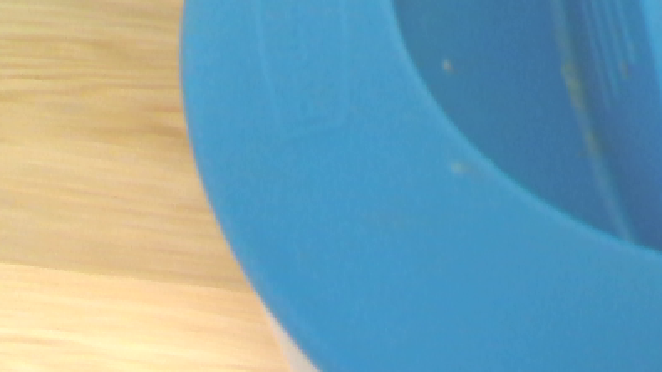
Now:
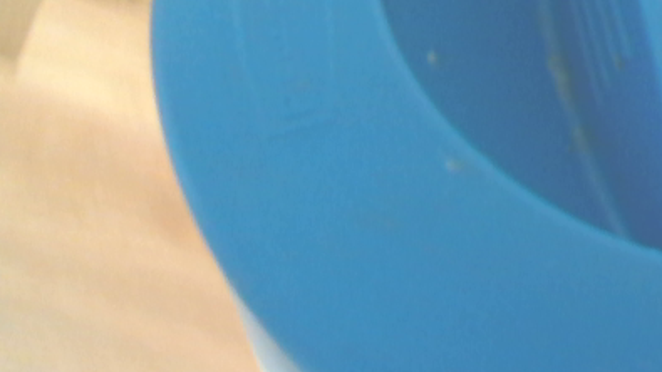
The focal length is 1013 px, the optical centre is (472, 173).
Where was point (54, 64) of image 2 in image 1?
out of view
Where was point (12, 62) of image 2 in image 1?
out of view
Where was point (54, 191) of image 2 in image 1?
out of view
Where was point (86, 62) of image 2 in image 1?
out of view
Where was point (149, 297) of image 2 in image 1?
out of view
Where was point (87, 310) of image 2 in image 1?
out of view
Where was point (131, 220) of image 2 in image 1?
out of view
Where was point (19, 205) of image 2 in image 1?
out of view
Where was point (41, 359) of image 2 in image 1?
out of view
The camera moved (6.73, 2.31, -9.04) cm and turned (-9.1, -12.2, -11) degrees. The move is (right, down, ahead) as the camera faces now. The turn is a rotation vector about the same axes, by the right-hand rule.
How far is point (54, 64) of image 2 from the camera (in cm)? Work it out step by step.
Match in image 1: out of view, so can't triangulate
Depth ≈ 54.1 cm
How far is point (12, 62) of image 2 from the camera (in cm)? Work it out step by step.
Match in image 1: out of view, so can't triangulate
Depth ≈ 54.5 cm
